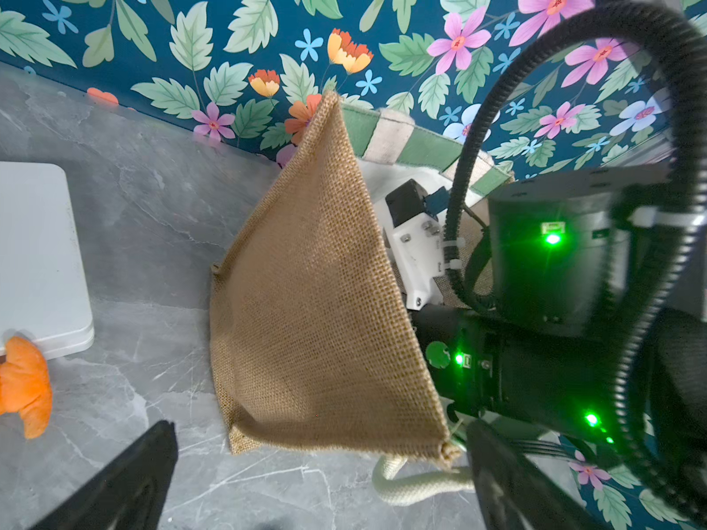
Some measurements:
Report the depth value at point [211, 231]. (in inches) 13.6
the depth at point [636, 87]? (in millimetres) 511
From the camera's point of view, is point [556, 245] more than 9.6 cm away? yes
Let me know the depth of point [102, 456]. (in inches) 8.4
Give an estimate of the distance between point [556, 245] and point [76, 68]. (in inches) 18.9
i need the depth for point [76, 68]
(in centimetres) 30.8
